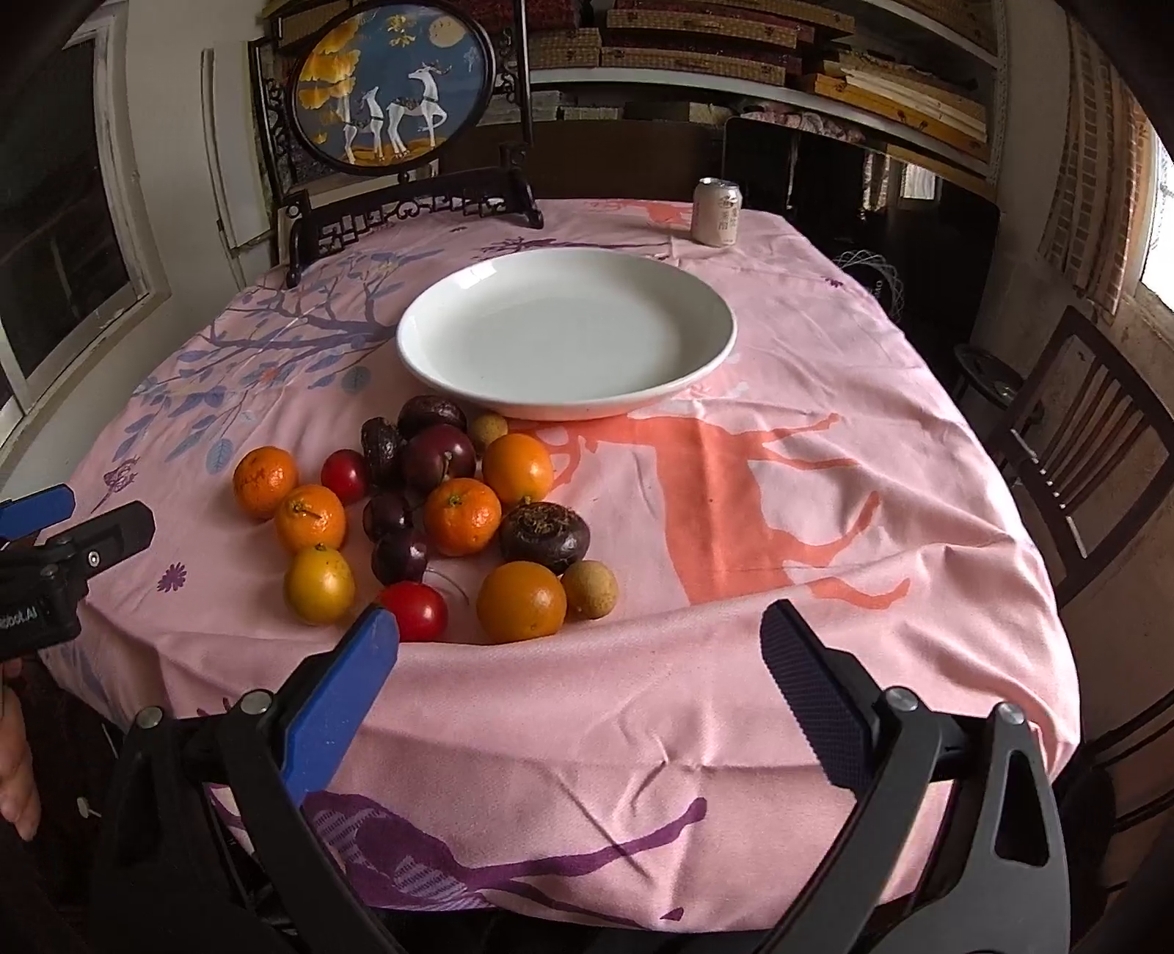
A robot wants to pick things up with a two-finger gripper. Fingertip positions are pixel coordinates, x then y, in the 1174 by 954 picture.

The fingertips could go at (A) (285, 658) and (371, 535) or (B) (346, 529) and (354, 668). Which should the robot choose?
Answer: A

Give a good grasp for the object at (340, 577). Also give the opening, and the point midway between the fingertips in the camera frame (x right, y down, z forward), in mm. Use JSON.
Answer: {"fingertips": [[280, 597], [384, 595]], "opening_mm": 60, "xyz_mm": [-117, 54, 181]}

